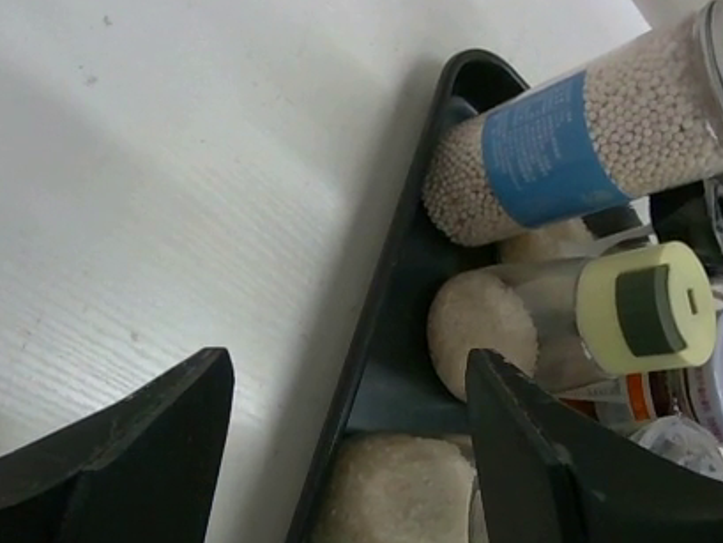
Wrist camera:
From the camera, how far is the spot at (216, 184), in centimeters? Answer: 25.6 centimeters.
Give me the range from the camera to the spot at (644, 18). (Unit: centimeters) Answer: 53.9 centimeters.
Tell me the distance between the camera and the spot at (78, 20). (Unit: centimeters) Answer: 23.3 centimeters.
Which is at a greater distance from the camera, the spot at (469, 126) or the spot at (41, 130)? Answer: The spot at (469, 126).
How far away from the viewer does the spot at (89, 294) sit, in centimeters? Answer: 21.7 centimeters.
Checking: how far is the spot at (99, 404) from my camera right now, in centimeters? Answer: 21.3 centimeters.
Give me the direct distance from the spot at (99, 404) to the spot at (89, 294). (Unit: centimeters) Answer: 3.4 centimeters.
